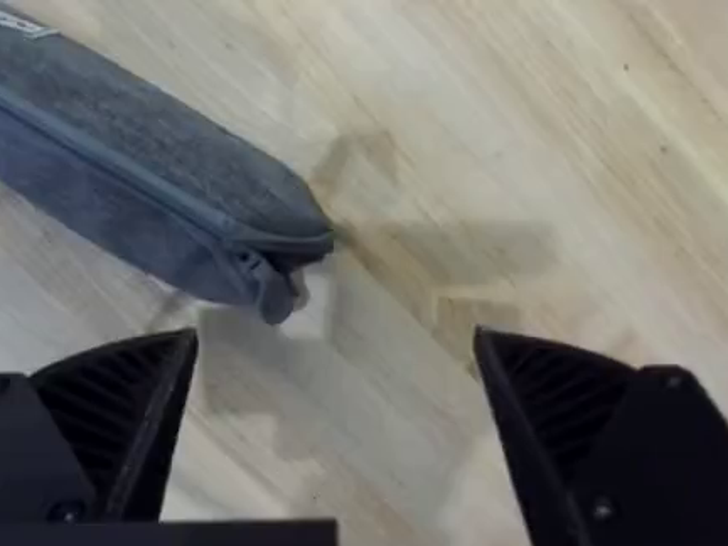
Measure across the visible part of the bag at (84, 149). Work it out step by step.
Real span ~ 7.8 cm
Endpoints: (47, 211), (131, 75)
Span in pixels = sqrt((131 - 47)**2 + (211 - 75)**2) = 160 px
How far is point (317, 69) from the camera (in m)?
0.350
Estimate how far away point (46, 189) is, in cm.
29.4
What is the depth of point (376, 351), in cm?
36.9
